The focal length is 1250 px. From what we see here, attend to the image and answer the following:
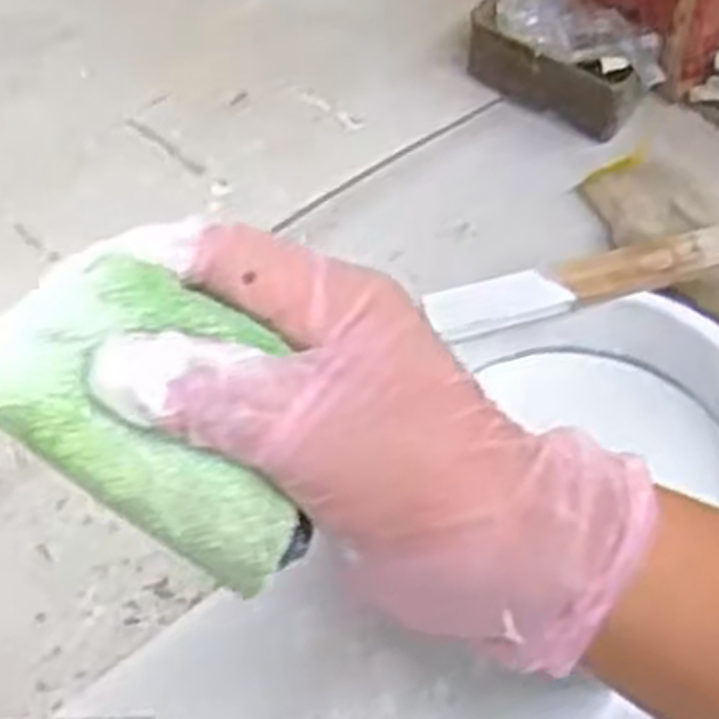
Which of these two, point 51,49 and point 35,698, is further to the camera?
point 51,49

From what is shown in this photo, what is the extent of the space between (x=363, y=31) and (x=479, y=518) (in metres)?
0.70

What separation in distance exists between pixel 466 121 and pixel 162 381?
25.27 inches

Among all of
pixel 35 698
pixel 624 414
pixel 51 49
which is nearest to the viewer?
pixel 35 698

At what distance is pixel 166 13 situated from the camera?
95.7cm

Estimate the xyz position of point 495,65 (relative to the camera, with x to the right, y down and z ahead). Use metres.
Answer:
(0.098, -0.212, 0.897)

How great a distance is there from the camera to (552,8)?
34.47 inches

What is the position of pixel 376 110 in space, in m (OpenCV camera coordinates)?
(0.013, -0.176, 0.893)

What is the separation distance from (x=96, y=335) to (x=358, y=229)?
0.55m

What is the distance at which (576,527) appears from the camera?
11.81 inches

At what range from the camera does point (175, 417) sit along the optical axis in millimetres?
289

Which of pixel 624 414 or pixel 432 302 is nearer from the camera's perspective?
pixel 432 302

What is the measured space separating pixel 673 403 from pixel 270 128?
34.6cm

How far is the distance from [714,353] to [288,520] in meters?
0.41

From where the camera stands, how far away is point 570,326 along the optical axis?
0.70 metres

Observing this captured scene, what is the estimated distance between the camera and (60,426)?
285mm

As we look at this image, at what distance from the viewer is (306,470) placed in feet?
0.96

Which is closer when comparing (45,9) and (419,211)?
(419,211)

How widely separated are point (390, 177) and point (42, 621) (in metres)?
0.37

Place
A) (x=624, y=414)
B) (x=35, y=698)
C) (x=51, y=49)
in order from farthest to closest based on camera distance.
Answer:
(x=51, y=49) > (x=624, y=414) > (x=35, y=698)

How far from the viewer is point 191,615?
2.186 ft

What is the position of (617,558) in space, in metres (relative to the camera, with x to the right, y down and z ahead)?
(0.063, 0.049, 0.300)

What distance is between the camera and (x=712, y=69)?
0.88 m
